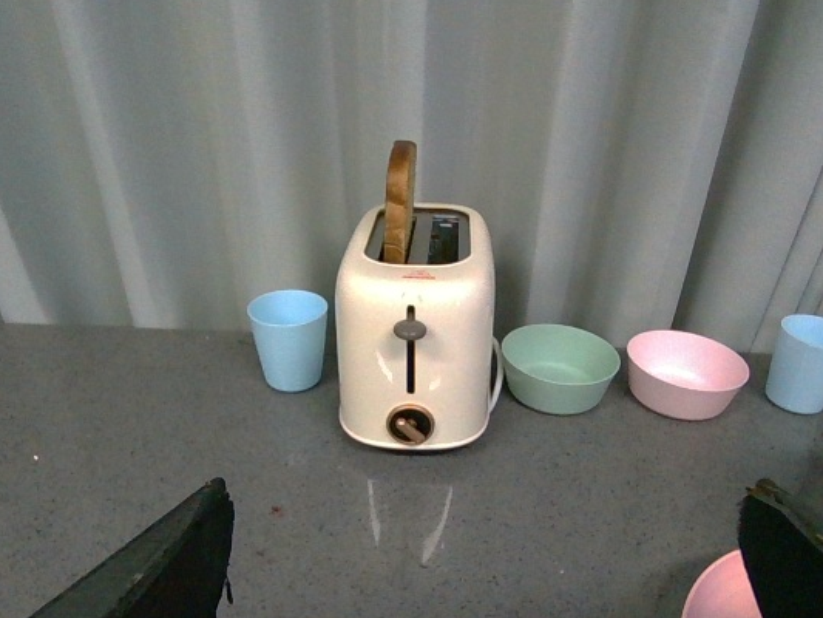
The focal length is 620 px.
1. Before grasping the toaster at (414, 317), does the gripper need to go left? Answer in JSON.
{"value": true}
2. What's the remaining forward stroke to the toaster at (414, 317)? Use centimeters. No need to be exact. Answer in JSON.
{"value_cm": 34}
